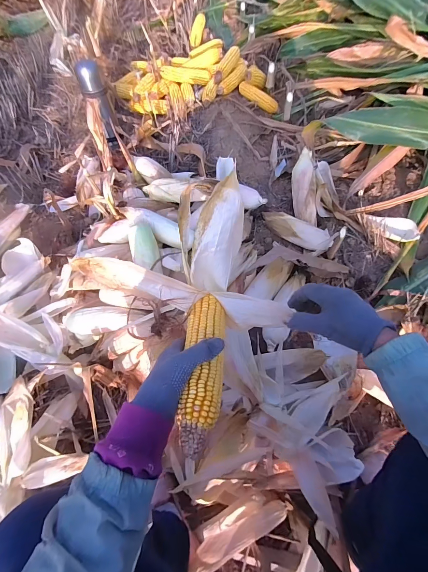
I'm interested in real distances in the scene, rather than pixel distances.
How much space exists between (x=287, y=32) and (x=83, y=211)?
50.43 inches

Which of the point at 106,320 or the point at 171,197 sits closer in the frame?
the point at 106,320

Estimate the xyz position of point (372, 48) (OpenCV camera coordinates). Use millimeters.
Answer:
(630, -943, 1084)

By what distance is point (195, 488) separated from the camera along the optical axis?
1.863 feet

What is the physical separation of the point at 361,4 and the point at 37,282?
154.0 centimetres

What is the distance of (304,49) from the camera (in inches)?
52.16

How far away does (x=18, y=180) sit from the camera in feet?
3.263

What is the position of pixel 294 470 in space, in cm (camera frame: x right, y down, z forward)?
(16.2, 36.7, 54.4)

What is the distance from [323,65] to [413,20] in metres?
0.299

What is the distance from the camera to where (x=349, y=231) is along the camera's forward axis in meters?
0.894

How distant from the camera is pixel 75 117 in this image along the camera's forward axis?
1.232m

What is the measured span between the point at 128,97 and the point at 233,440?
1.414m

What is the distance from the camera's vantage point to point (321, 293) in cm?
37.9

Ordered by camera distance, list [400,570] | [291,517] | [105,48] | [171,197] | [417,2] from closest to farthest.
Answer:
1. [400,570]
2. [291,517]
3. [171,197]
4. [417,2]
5. [105,48]

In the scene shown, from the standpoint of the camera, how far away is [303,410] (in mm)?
612

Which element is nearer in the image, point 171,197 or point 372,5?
point 171,197

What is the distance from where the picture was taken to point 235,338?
0.639m

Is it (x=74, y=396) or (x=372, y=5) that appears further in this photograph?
(x=372, y=5)

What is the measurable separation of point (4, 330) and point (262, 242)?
756 mm

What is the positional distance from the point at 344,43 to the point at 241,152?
807 mm

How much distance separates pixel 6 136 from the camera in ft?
3.877

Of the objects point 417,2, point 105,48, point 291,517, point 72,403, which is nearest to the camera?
point 291,517

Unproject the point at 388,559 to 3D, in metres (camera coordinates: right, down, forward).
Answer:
(0.207, 0.322, 0.322)
